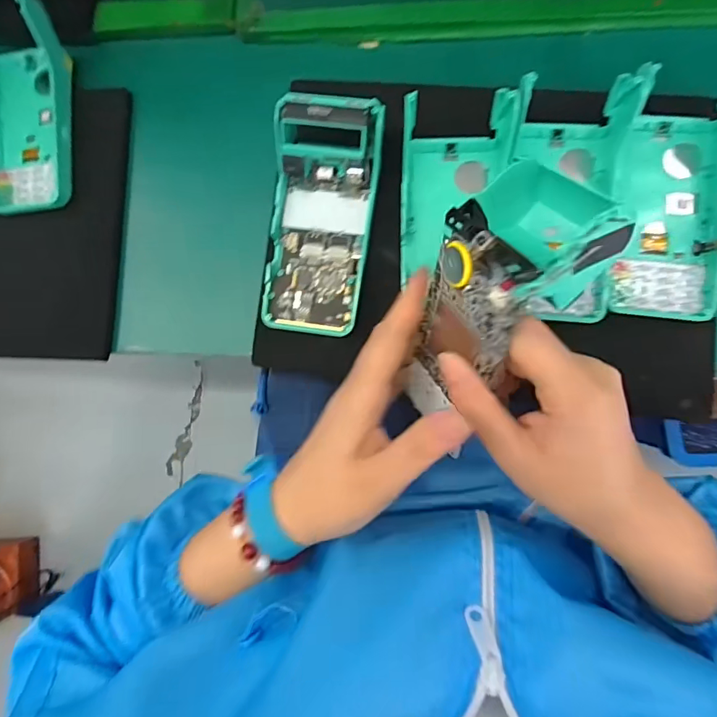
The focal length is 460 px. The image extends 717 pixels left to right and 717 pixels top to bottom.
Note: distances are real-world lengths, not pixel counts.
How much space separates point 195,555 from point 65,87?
0.41m

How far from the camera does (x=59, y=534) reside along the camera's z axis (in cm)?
142.6

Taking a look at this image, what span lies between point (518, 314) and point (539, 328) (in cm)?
1.8

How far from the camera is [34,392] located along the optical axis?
55.09 inches

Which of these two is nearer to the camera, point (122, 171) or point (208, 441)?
point (122, 171)

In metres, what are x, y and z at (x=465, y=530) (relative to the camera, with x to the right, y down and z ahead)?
(0.060, 0.096, 0.275)

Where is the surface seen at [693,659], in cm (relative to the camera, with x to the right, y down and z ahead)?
(16.4, 14.6, 25.0)

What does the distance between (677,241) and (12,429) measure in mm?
1648

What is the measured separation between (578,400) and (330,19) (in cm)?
37.9

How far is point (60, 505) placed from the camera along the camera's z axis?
4.730 feet

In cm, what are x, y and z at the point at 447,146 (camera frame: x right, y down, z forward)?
(7.1, -17.0, 35.9)

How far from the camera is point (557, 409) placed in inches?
9.08

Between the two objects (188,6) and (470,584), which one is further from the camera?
(188,6)

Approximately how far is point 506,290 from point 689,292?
211mm

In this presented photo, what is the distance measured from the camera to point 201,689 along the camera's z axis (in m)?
0.22

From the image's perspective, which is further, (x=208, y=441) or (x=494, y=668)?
(x=208, y=441)

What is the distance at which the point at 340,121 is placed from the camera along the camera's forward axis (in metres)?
0.31

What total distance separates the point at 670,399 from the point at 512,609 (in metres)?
0.22

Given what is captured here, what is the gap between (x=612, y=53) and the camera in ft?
1.18

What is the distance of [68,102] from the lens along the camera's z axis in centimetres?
38.5

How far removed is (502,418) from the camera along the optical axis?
0.823 ft

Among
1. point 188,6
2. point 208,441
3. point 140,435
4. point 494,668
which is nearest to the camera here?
point 494,668

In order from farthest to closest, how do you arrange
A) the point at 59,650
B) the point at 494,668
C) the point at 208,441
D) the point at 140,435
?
the point at 140,435
the point at 208,441
the point at 59,650
the point at 494,668
